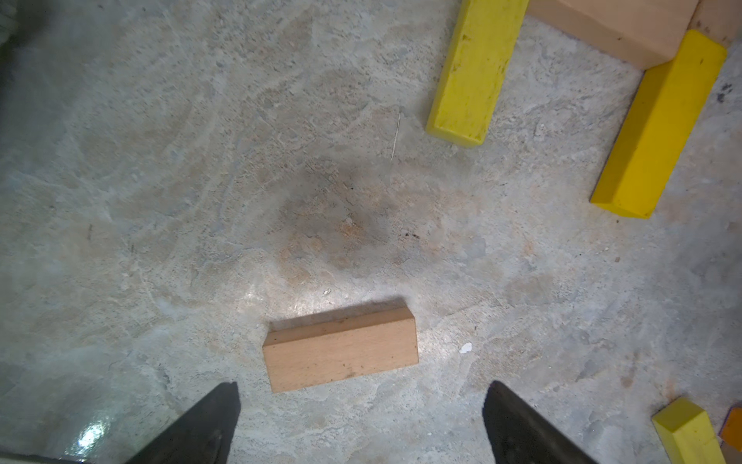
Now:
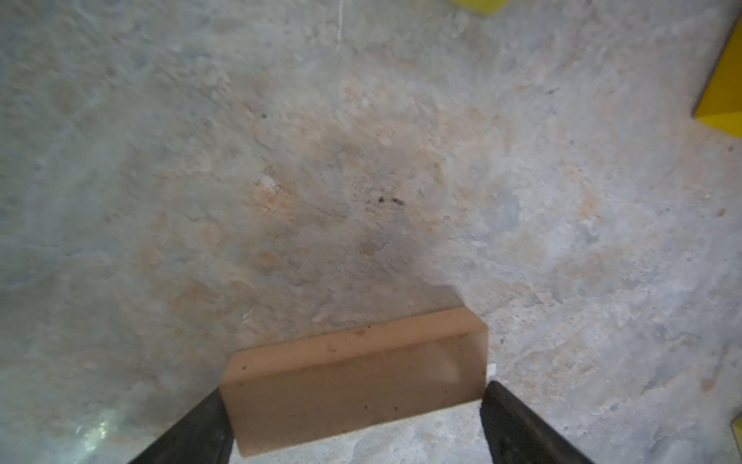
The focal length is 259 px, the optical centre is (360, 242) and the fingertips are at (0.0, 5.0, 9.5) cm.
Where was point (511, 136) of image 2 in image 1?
[481, 206]
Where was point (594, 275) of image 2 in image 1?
[535, 291]
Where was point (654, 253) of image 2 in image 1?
[574, 281]
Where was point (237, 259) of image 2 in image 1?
[327, 260]
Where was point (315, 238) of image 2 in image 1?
[369, 252]
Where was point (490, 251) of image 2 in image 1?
[468, 269]
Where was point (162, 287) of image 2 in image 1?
[286, 270]
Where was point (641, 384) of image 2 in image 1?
[575, 374]
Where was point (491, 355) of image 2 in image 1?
[468, 336]
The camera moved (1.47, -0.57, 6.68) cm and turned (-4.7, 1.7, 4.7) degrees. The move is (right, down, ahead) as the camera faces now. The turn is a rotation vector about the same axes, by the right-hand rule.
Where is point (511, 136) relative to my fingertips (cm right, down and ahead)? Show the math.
In image 1: (481, 206)
Lens distortion: small
Without the rotation = (481, 206) rotated by (4.7, -1.7, -4.7) degrees = (469, 175)
Disparity in x = 469 - 511 = -42 px
Pixels from centre = 469 - 360 = 109 px
Depth = (focal length · move right - pixels from centre · move ahead) / disparity = (259 · 1.47 - 109 · 6.68) / (-42) = (380.73 - 728.12) / (-42) = -347.39 / (-42) = 8.3 cm
Right of the camera ≈ 4.8 cm
Down from the camera ≈ -3.2 cm
From the fingertips = (right, down, depth) - fingertips = (4.8, -3.2, 8.3) - (0.0, 5.0, 9.5) = (4.8, -8.2, -1.2) cm
If I closed now, would that point be between the fingertips? no
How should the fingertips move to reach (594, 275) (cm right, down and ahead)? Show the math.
In image 1: (535, 291)
Lens distortion: small
Without the rotation = (535, 291) rotated by (4.7, -1.7, -4.7) degrees = (525, 255)
Disparity in x = 525 - 594 = -69 px
Pixels from centre = 525 - 360 = 165 px
Depth = (focal length · move right - pixels from centre · move ahead) / disparity = (259 · 1.47 - 165 · 6.68) / (-69) = (380.73 - 1102.2) / (-69) = -721.47 / (-69) = 10.5 cm
Right of the camera = (x - centre x) · depth / focal length = (594 - 360) · 10.5 / 259 = 9.5 cm
Down from the camera = (y - centre y) · depth / focal length = (275 - 242) · 10.5 / 259 = 1.3 cm
From the fingertips = (right, down, depth) - fingertips = (9.5, 1.3, 10.5) - (0.0, 5.0, 9.5) = (9.5, -3.7, 1.0) cm
If I closed now, would that point be between the fingertips? no
